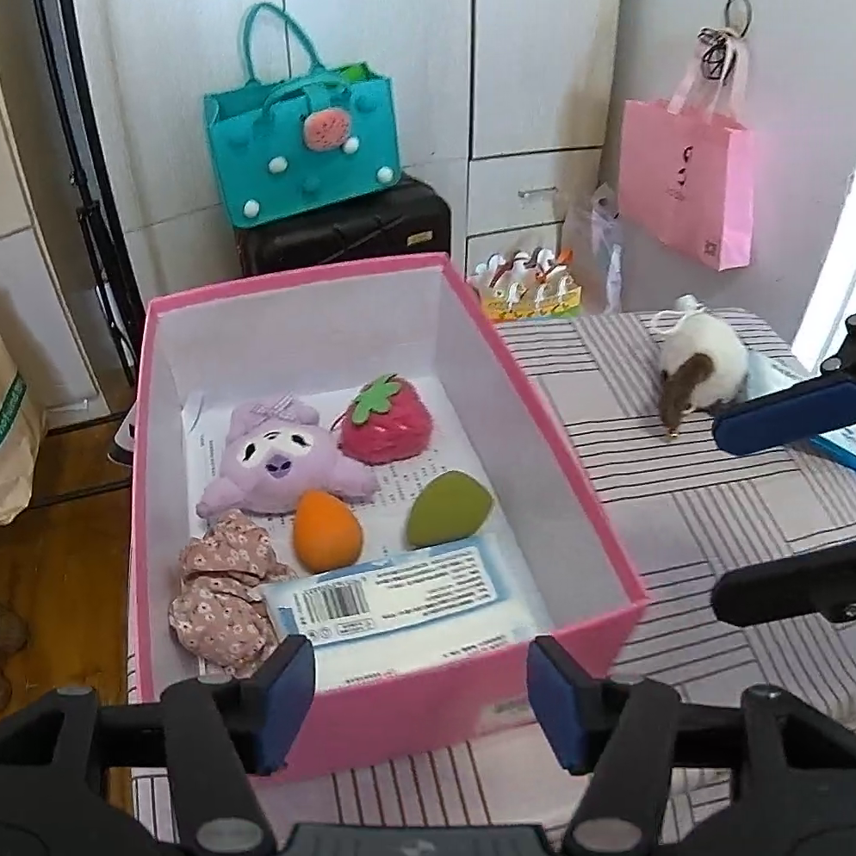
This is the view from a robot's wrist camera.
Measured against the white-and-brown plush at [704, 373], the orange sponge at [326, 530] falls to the left in the image.
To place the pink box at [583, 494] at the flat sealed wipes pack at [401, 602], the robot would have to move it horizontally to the left in the image.
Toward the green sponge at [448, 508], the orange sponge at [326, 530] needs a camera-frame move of 6.9 cm to the right, 1.2 cm up and 1.4 cm forward.
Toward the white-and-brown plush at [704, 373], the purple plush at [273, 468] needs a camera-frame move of 29.7 cm to the right, 7.3 cm up and 4.4 cm forward.
